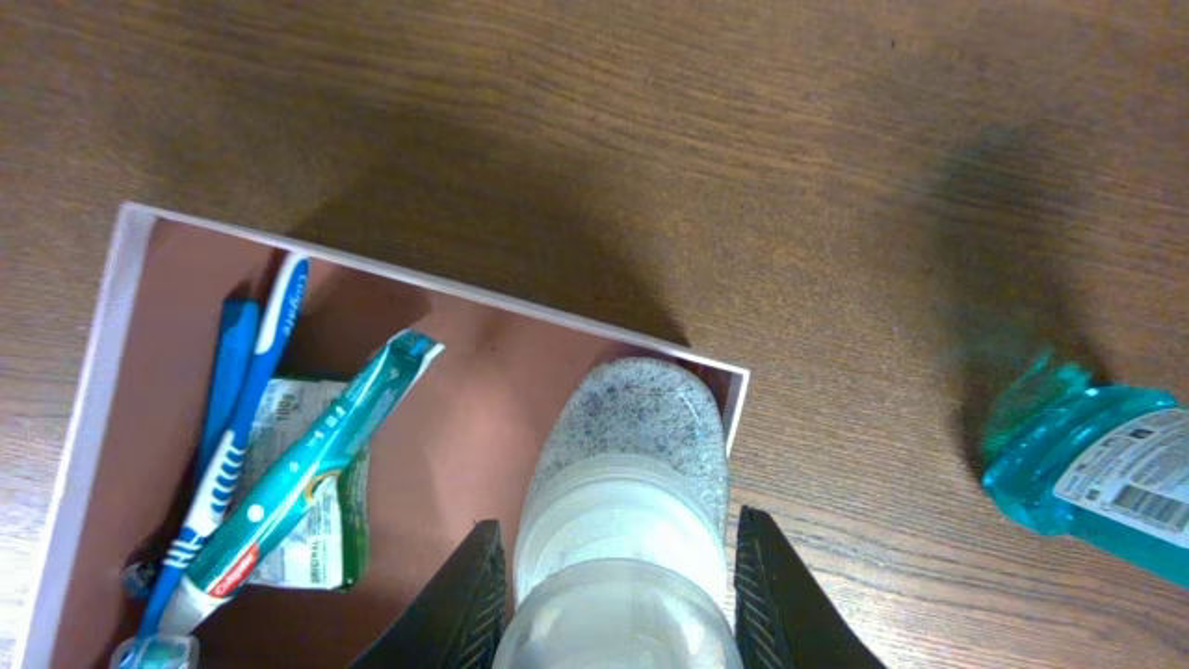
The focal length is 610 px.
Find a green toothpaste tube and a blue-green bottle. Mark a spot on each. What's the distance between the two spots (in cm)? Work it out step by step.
Green toothpaste tube: at (316, 461), depth ≈ 22.0 cm
Blue-green bottle: at (1084, 443), depth ≈ 24.1 cm
Gap in the image plane ≈ 30.0 cm
Depth gap = 24.1 - 22.0 = 2.1 cm
Total distance = √(gap in the image plane² + depth gap²) = √(30.0² + 2.1²) = 30.1 cm
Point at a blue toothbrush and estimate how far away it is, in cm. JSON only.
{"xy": [220, 476], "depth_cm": 22.1}
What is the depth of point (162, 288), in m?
0.20
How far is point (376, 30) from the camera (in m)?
0.27
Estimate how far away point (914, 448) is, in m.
0.28
